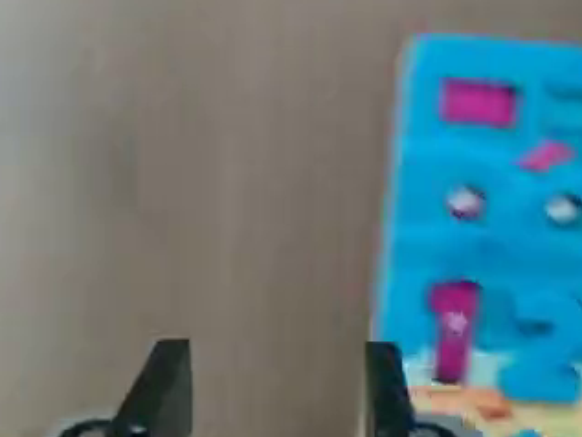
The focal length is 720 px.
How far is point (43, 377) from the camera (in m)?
0.259
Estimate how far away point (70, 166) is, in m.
0.242
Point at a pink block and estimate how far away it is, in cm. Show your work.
Pixel: (467, 100)
Endpoints: (443, 99), (516, 106)
Apparent size = sqrt((516 - 443)^2 + (106 - 99)^2) = 73 px
Actual size: about 2.3 cm
Depth = focal length * actual size / apparent size = 720 * 2.3 / 73 = 22.7 cm
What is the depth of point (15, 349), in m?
0.257
